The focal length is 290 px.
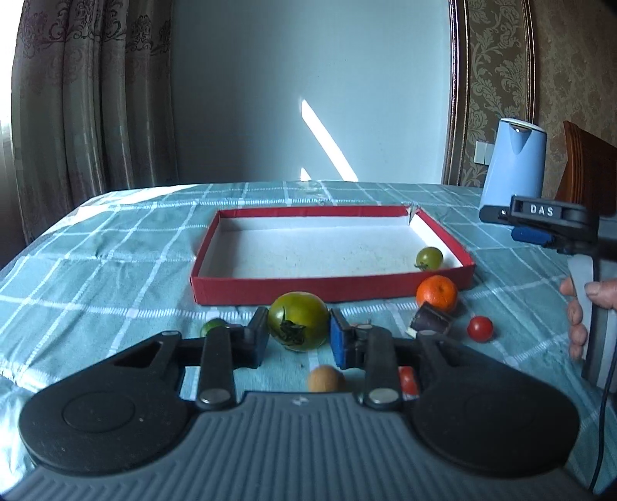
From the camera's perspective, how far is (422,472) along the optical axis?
0.117 ft

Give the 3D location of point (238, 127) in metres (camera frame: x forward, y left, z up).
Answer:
(1.182, 0.270, 0.518)

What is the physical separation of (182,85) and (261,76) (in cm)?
38.7

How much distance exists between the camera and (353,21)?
0.90 metres

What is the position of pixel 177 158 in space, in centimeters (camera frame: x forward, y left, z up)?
(127.2, 59.6, 42.0)

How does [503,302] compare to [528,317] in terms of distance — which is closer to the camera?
[528,317]

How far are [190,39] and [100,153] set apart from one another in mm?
681

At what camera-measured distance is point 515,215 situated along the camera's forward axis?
7.86 inches

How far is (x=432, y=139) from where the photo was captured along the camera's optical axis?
3.407ft

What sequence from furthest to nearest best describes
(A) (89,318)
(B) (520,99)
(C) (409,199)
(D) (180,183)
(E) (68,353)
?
1. (D) (180,183)
2. (B) (520,99)
3. (C) (409,199)
4. (A) (89,318)
5. (E) (68,353)

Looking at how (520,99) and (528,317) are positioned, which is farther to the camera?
(520,99)

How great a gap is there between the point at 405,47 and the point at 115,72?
1.11 m

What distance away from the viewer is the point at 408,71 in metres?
0.94

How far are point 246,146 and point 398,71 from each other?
28.77 inches

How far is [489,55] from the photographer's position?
2.492 ft

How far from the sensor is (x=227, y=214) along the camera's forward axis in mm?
424

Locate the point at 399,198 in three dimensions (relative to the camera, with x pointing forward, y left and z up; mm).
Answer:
(611, -222, 103)

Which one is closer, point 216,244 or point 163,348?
point 163,348

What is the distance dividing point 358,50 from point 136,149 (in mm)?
1018

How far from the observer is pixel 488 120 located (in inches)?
34.64

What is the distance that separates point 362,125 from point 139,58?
39.15 inches

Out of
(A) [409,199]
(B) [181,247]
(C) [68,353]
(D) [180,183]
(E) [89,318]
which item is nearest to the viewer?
(C) [68,353]

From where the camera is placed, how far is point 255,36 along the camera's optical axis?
986 millimetres
